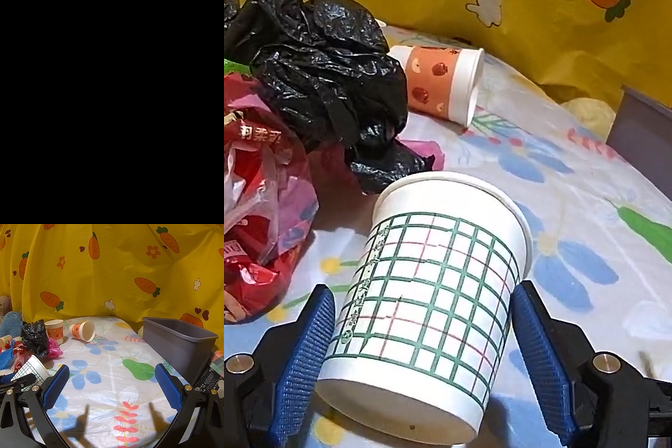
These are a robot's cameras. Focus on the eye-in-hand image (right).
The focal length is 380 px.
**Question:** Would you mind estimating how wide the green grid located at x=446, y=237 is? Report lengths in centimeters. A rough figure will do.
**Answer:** Edge to edge, the green grid located at x=446, y=237 spans 5 cm.

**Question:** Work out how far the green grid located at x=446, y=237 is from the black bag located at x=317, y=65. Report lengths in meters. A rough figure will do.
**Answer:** The direct distance between the green grid located at x=446, y=237 and the black bag located at x=317, y=65 works out to 0.09 m.

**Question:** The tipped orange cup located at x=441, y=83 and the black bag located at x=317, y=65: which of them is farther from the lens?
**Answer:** Between the black bag located at x=317, y=65 and the tipped orange cup located at x=441, y=83, the one that lies farther from the camera is the tipped orange cup.

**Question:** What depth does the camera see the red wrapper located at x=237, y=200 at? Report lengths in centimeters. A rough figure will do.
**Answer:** The red wrapper located at x=237, y=200 is at a depth of 13 cm.

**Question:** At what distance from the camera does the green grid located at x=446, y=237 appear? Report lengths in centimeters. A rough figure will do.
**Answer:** Relative to the camera, the green grid located at x=446, y=237 sits at a depth of 11 cm.

